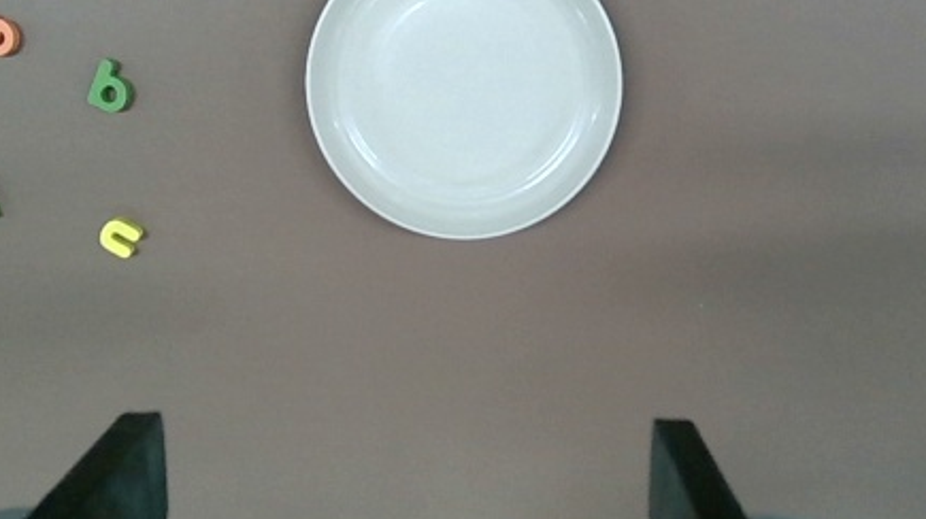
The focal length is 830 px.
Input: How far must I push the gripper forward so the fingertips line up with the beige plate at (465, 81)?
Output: 38.1 cm
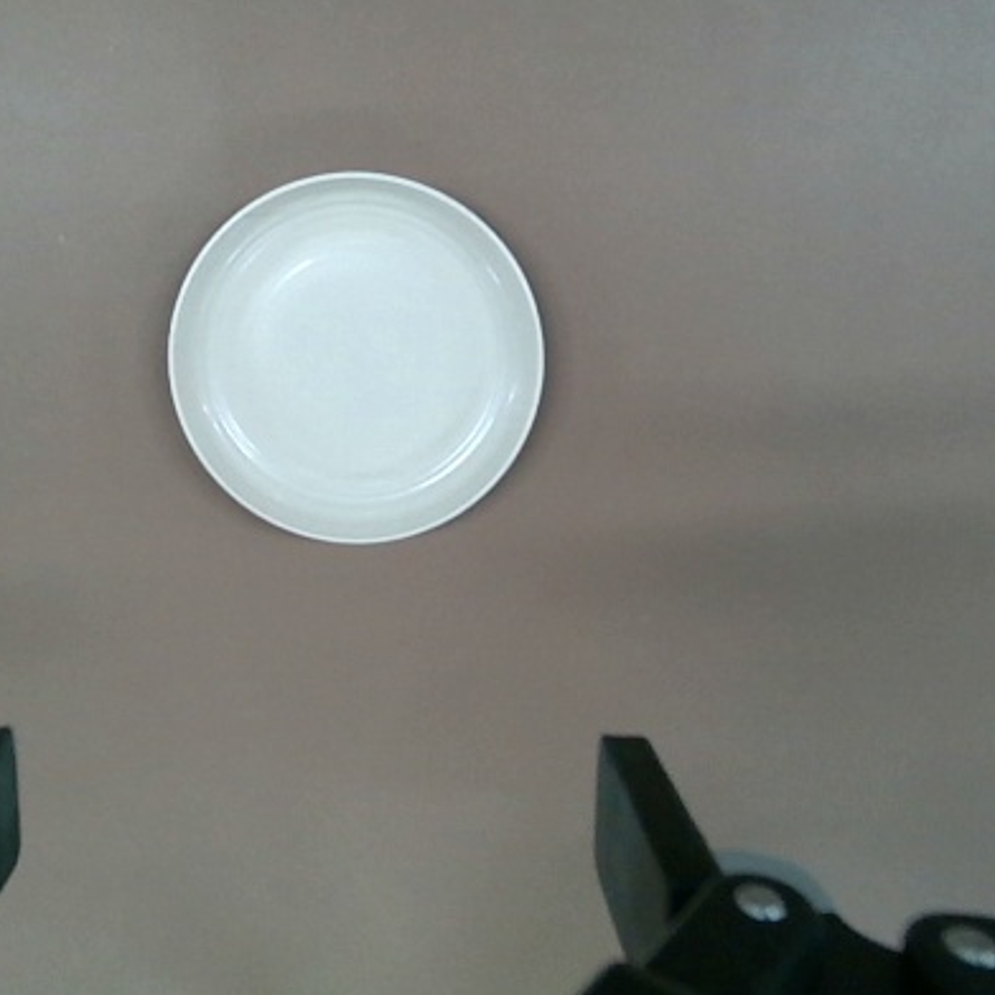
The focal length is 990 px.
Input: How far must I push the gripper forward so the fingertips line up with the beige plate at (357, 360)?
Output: 38.4 cm
